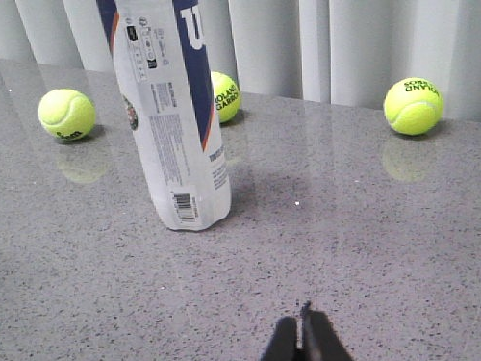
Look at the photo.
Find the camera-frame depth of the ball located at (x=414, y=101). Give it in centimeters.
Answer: Approximately 55.1cm.
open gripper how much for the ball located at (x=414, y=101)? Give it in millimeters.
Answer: Approximately 68mm.
